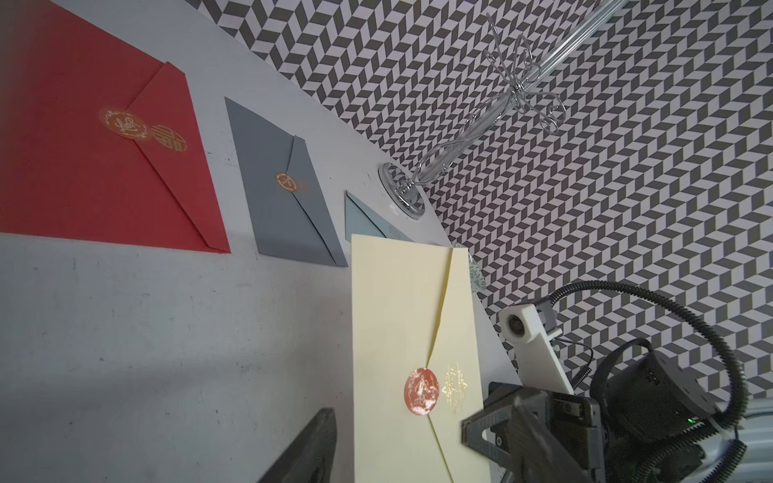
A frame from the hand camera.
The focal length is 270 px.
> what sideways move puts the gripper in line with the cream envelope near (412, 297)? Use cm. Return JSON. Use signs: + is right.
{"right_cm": 0.2}
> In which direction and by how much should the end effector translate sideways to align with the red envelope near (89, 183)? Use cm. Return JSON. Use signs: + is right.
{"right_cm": -22.0}
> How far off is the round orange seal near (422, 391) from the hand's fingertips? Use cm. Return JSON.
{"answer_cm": 10.9}
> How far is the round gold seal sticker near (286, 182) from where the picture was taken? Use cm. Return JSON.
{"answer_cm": 35.2}
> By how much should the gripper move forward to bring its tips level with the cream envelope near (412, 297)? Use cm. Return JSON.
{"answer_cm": 11.4}
